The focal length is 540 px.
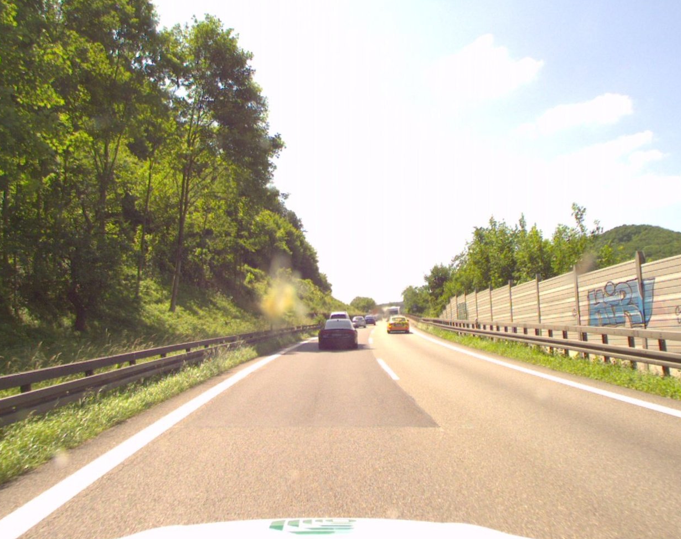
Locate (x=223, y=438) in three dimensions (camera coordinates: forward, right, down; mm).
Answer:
(6600, -1509, 2130)

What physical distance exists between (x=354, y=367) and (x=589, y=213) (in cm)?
1554

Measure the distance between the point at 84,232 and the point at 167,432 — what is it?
21286 millimetres

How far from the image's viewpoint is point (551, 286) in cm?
2224

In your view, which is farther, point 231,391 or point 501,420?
point 231,391

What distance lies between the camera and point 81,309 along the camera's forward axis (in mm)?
24002

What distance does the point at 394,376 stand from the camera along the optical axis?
45.4 ft

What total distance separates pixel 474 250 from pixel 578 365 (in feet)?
75.9

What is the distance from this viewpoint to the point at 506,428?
7386mm

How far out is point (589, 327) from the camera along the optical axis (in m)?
15.6

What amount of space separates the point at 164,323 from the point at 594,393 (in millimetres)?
24734

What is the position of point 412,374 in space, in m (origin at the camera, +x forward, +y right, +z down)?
(14.28, 1.85, 2.77)

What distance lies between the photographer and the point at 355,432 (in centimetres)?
692

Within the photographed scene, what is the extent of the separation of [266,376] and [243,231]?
34.8m

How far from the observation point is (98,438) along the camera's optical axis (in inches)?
255

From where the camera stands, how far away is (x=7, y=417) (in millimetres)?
5688

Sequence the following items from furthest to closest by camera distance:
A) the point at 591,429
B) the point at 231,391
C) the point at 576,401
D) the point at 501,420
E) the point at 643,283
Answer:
the point at 643,283
the point at 231,391
the point at 576,401
the point at 501,420
the point at 591,429

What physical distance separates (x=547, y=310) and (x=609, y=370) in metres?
9.46

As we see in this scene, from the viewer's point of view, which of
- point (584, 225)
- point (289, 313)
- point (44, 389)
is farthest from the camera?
point (289, 313)

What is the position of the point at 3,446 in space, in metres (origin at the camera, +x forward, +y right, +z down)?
(4.88, -3.29, 1.69)

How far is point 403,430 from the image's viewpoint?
713 cm

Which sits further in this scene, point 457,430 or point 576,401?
point 576,401

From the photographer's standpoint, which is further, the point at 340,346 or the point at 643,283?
the point at 340,346
